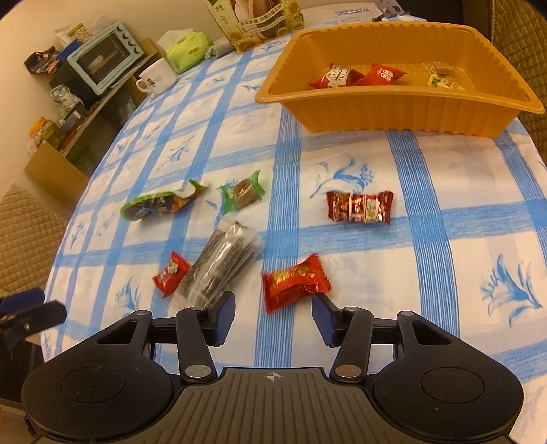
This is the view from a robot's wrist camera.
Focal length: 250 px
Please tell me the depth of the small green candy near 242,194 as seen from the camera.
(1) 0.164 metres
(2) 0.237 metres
2
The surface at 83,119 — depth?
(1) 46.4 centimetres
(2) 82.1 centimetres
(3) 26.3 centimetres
2
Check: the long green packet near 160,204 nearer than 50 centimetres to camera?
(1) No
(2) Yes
2
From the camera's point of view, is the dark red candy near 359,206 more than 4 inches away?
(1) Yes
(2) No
1
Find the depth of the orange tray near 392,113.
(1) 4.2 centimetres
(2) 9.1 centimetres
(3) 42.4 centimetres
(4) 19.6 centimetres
4
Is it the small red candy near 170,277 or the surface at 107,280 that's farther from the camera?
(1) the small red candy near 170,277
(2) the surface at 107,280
2
